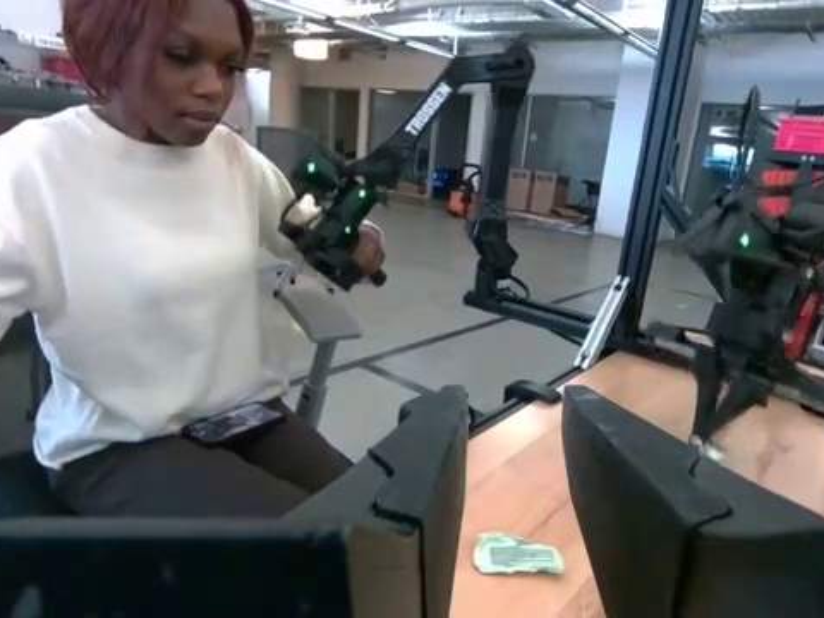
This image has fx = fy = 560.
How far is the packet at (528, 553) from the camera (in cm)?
37.8
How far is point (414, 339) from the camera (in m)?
3.322
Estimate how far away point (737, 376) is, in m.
0.509
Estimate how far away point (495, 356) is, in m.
3.167
